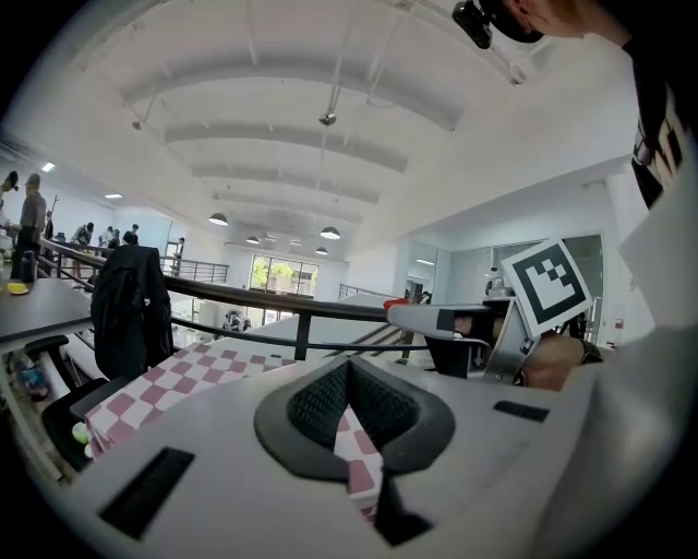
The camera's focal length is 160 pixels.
Of point [388, 287] and point [348, 421], the one sitting further away is point [388, 287].
The z-distance from the camera to point [301, 286] is five hundred seventy-three centimetres.
A straight line from point [388, 287] to point [396, 176] would be two hundred fifty-five centimetres long.
For point [385, 384] versus point [447, 174], the deeper object is point [447, 174].
How much farther point [331, 185] is than point [396, 176] from the camera: seventy-one centimetres.
The 3D distance between point [447, 174] and point [385, 384] comes to two hundred ninety-three centimetres.
The 3D distance between point [331, 185] and point [301, 286] comes to three hundred forty-eight centimetres.
